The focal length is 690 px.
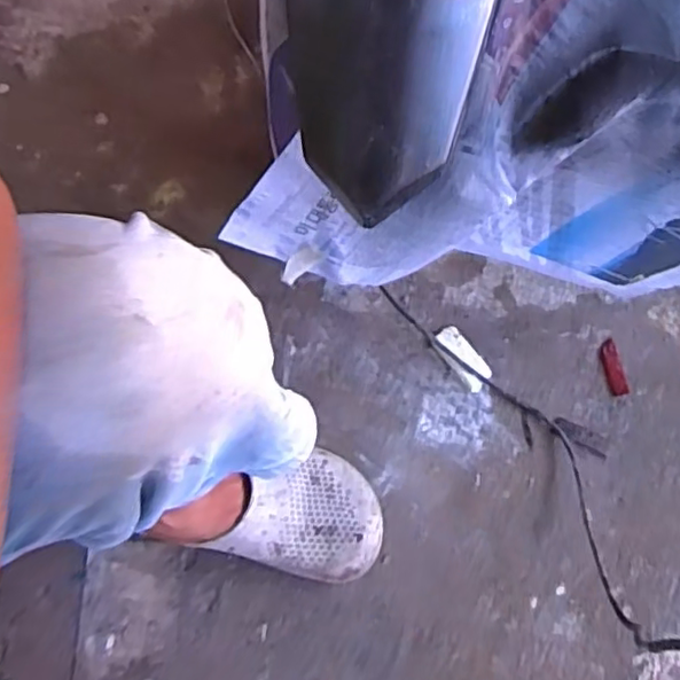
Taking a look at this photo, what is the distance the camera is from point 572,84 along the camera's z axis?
494 millimetres

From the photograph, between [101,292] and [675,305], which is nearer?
[101,292]

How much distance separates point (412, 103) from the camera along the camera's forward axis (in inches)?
12.09

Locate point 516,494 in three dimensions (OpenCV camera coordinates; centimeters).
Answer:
(19.7, 16.6, 77.7)

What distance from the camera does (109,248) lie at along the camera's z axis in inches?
12.31

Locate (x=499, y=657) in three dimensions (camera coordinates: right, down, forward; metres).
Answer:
(0.166, 0.313, 0.745)

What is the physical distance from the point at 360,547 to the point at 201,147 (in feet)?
1.742

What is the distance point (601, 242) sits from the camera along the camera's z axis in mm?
679

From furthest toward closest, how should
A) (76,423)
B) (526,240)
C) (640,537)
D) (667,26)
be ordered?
1. (640,537)
2. (526,240)
3. (667,26)
4. (76,423)

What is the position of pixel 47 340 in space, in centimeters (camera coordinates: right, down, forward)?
(-10.9, -0.3, 28.9)

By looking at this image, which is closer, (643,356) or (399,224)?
(399,224)

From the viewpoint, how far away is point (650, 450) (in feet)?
2.539

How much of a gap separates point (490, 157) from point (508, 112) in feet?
0.129

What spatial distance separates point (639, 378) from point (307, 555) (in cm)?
41.6

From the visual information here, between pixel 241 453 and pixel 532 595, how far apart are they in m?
0.435

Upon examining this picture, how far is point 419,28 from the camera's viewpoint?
29.5 centimetres

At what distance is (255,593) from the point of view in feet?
2.545

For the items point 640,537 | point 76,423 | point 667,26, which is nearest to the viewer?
point 76,423

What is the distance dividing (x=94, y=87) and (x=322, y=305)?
18.06 inches

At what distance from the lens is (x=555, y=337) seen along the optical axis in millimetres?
818

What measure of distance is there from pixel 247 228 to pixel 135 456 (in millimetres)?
221

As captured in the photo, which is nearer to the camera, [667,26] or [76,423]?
[76,423]

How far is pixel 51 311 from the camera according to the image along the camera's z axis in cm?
29.3
